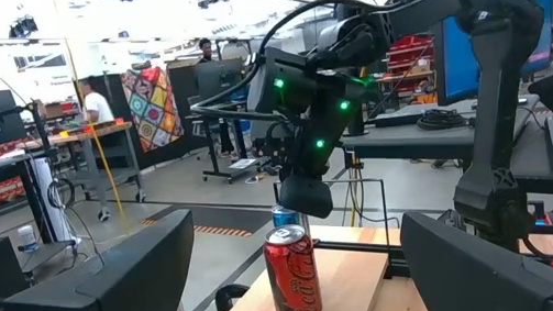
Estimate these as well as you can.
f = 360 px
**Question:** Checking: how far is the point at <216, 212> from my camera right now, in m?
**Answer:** 3.56 m

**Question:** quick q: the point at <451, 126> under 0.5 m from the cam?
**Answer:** no

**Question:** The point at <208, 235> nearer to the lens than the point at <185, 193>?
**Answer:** yes

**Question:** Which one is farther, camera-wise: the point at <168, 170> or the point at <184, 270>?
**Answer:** the point at <168, 170>

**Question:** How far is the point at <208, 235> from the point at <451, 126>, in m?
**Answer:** 2.45 m

